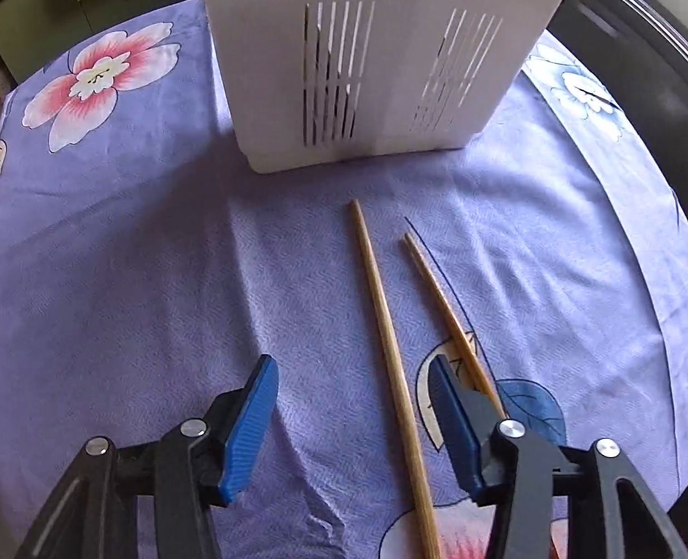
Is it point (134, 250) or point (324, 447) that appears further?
point (134, 250)

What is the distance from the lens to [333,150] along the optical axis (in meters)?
0.162

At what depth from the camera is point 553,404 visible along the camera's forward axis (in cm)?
14.0

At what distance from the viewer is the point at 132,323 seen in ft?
0.451

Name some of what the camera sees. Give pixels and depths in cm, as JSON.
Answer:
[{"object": "long chopstick", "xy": [395, 393], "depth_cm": 13.5}, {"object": "white utensil holder", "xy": [372, 44], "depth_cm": 10.2}, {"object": "purple flowered tablecloth", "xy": [123, 260], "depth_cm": 14.7}]

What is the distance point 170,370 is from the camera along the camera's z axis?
13.3 cm

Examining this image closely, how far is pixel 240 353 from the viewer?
0.138 m

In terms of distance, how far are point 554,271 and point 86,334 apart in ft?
0.822

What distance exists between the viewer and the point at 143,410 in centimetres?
12.5

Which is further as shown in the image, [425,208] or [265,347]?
[425,208]

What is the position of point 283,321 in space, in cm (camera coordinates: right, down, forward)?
(-2.6, 1.8, 14.5)

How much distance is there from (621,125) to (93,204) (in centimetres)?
44.4

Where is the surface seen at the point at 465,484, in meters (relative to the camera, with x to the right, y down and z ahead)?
(0.029, 0.050, 0.068)

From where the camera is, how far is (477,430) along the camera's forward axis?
0.249ft

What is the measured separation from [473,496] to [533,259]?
14.1 cm

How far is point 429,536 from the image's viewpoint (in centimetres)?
11.3

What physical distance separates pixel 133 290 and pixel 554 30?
0.803m

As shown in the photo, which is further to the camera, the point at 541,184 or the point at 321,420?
the point at 541,184
